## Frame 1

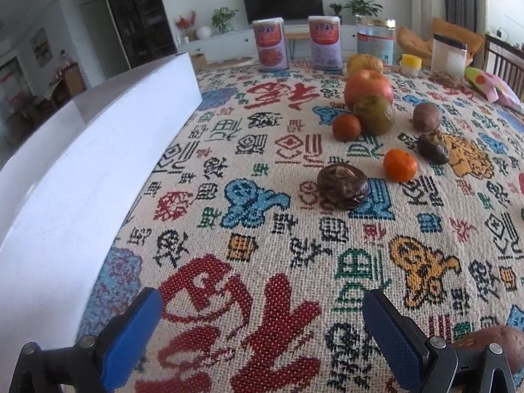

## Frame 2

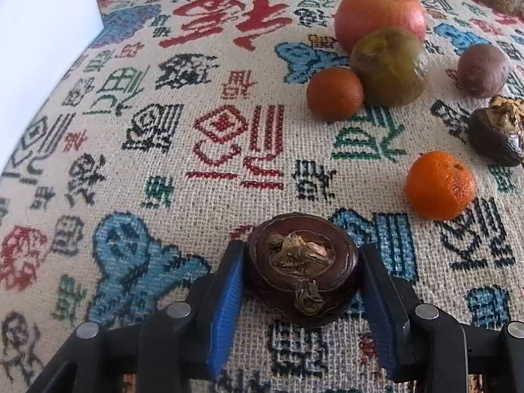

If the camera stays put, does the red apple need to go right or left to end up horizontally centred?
left
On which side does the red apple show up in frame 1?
right
